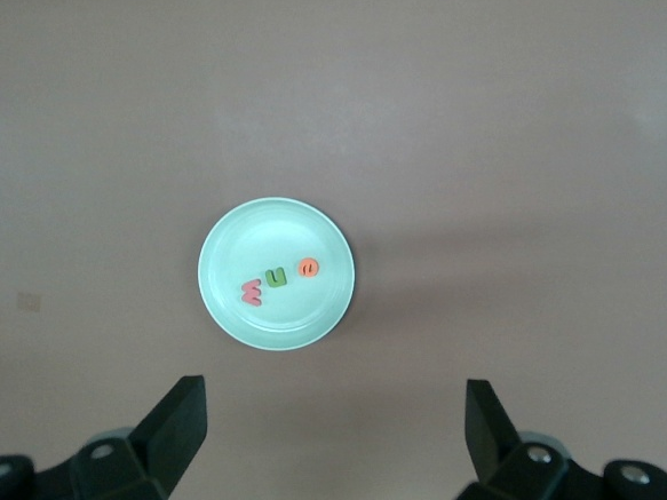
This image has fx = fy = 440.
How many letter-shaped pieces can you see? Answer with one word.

Three

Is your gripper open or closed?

It is open.

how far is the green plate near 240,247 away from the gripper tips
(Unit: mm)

Around 443 millimetres

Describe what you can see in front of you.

A round, pale turquoise plate sits on a plain greyish-beige surface, with three small colourful letter-shaped pieces on it. The pieces are pink, green and orange. Two black gripper fingers reach in from the bottom corners of the view.

